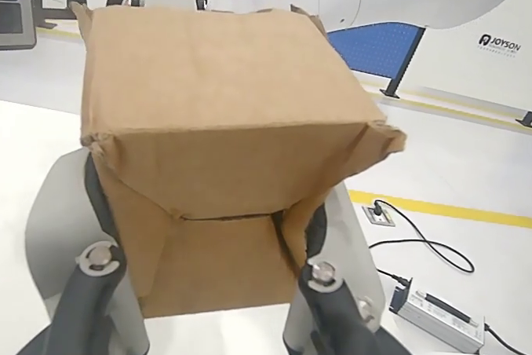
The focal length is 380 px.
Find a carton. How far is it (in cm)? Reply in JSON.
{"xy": [215, 91], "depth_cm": 9.7}
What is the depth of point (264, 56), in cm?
10.8
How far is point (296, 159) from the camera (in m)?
0.101
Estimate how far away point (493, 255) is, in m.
1.628
